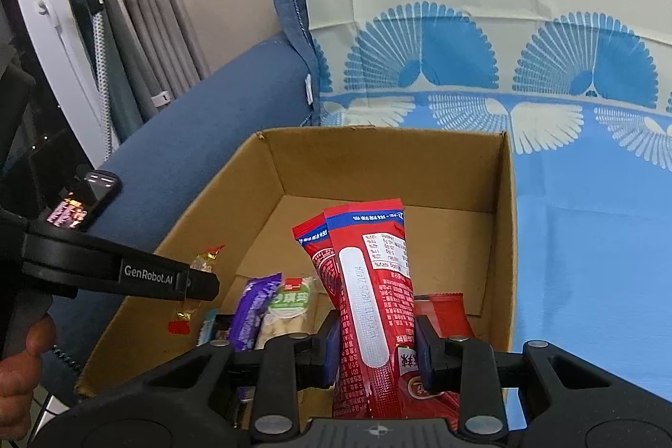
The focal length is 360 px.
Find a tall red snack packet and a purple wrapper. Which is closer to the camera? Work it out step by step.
Tall red snack packet: pixel (371, 295), depth ~ 13.6 cm
Purple wrapper: pixel (254, 314), depth ~ 29.0 cm
Comparison: 13.6 < 29.0
Closer: tall red snack packet
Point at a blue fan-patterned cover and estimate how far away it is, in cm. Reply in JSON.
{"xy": [646, 252], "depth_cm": 33.4}
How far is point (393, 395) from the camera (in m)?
0.115
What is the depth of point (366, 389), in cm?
11.7
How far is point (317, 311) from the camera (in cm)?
32.5
